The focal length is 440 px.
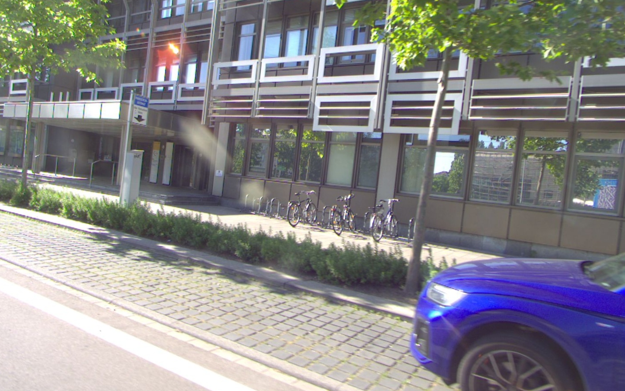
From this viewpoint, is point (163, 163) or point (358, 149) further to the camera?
point (163, 163)

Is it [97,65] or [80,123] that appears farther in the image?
[80,123]

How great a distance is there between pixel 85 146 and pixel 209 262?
2483 cm

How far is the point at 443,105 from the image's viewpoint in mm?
6473

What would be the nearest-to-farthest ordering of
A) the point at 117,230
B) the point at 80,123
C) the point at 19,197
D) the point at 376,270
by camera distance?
the point at 376,270 < the point at 117,230 < the point at 19,197 < the point at 80,123

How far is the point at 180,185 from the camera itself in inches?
975

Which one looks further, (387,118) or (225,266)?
(387,118)

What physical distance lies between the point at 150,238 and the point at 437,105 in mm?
6205

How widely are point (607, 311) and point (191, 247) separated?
7095mm

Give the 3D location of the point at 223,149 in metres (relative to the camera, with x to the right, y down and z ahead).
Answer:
(-3.73, -1.82, 18.23)

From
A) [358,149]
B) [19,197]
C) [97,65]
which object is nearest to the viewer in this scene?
[19,197]

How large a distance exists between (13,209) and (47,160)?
56.4ft

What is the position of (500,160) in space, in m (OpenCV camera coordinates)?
(5.34, -0.94, 12.61)

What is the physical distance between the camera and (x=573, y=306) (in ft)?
9.38

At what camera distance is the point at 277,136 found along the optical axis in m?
17.0

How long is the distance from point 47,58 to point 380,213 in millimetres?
10734

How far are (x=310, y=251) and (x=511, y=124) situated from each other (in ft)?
26.4

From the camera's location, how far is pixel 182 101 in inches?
863

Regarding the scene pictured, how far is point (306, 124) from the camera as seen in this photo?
52.7 ft

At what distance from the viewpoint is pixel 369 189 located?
48.3 feet

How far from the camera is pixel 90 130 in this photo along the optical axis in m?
24.1

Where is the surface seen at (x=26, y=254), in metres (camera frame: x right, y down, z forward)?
(-4.54, 0.90, 6.89)

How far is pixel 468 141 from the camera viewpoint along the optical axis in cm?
1567
